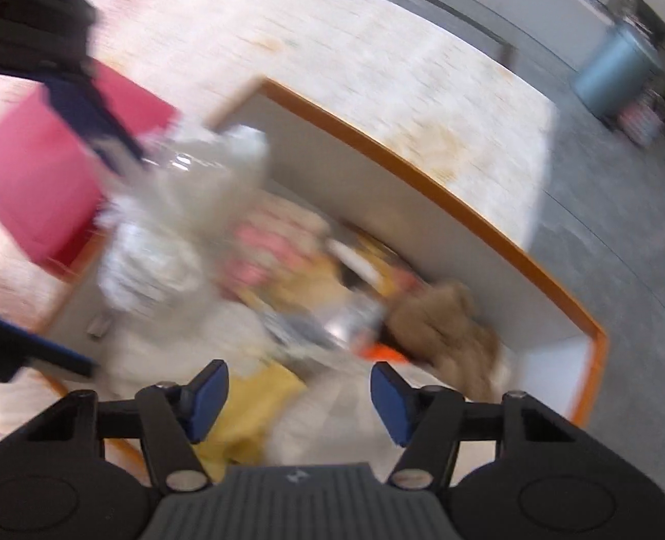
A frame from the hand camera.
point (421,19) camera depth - 45.6 cm
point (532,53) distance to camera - 121.0 cm
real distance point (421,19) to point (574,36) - 123.2 cm
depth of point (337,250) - 24.6 cm
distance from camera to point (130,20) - 35.5 cm
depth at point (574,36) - 110.9 cm
